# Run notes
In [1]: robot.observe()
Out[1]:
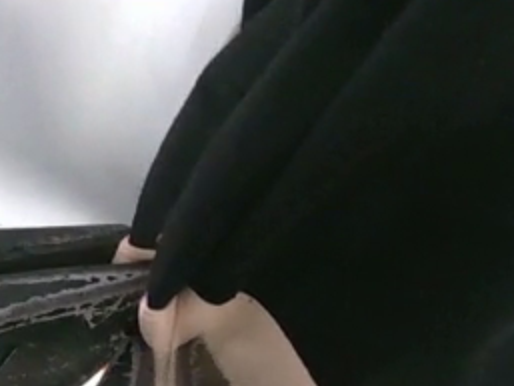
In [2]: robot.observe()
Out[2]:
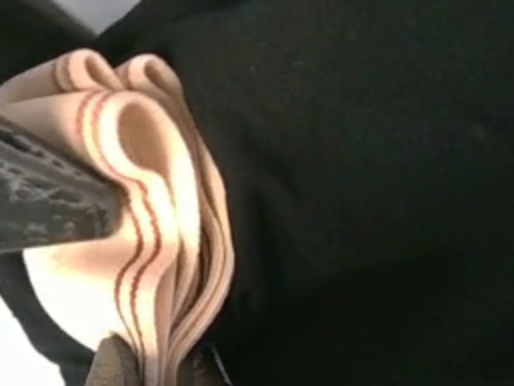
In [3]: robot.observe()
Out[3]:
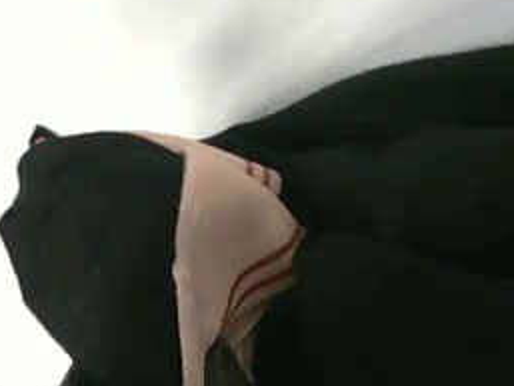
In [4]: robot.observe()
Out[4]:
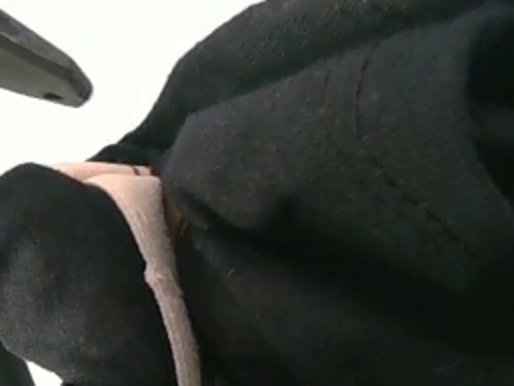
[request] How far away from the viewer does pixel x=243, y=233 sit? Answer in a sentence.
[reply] The distance between the lens and pixel x=243, y=233 is 4.3 inches.
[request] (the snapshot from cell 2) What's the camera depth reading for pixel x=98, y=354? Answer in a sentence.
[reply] Pixel x=98, y=354 sits 4.9 inches from the camera.
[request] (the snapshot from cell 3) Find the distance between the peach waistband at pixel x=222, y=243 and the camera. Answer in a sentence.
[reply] The peach waistband at pixel x=222, y=243 appears at a camera distance of 5.1 inches.
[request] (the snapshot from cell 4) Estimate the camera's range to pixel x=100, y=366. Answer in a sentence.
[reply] From where the picture was taken, pixel x=100, y=366 is about 4.2 inches away.
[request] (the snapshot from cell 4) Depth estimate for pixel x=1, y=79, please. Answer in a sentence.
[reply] Pixel x=1, y=79 has a depth from the camera of 6.3 inches.
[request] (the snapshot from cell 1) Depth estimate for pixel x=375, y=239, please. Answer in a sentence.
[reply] The range from the camera to pixel x=375, y=239 is 5.9 inches.
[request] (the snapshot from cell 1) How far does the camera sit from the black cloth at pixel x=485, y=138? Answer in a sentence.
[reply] The estimated depth of the black cloth at pixel x=485, y=138 from the camera is 5.5 inches.
